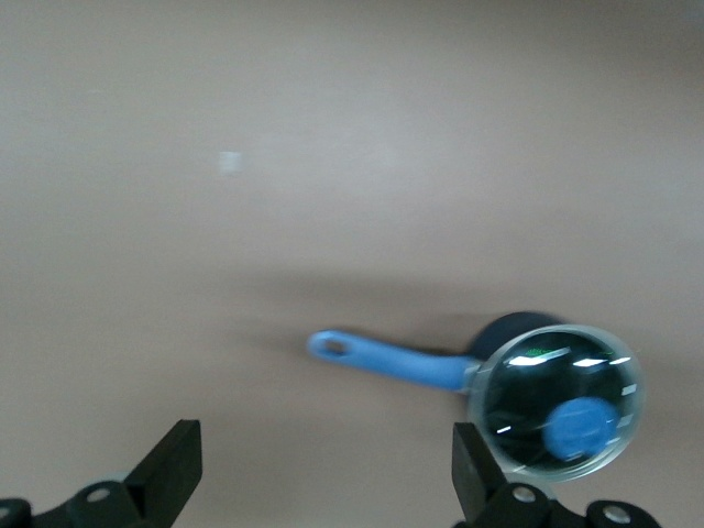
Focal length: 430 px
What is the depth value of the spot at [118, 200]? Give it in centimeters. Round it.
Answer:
I'd estimate 48 cm.
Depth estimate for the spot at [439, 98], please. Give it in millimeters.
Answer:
Looks like 465 mm.
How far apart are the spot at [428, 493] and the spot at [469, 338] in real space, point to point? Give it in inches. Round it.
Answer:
I'd say 8 in.
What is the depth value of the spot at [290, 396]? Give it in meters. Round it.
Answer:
Around 0.52 m.
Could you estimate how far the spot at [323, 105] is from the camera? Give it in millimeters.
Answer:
The camera is 467 mm from the spot at [323, 105].
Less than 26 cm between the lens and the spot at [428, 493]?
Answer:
no
